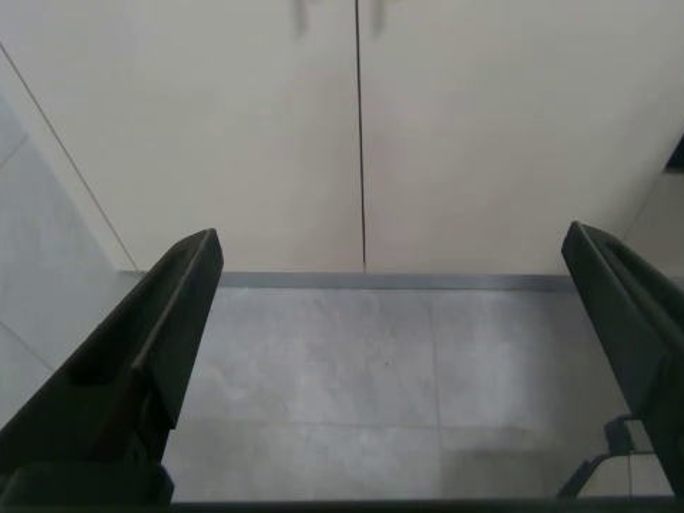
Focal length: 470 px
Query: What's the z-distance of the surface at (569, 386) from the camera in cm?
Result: 73.0 cm
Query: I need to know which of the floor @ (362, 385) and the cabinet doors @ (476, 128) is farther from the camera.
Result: the floor
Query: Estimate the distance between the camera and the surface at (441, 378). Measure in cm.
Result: 75.1 cm
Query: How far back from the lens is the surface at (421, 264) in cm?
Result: 76.1 cm
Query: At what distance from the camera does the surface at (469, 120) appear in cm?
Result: 56.0 cm
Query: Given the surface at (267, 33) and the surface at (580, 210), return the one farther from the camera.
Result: the surface at (580, 210)
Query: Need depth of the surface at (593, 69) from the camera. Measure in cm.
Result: 50.6 cm
